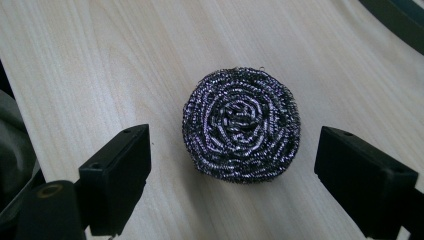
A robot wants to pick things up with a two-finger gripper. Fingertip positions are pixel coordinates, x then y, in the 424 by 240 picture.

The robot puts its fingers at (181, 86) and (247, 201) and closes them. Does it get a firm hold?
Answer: Yes

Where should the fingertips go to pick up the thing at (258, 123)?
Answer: [[187, 81], [288, 179]]

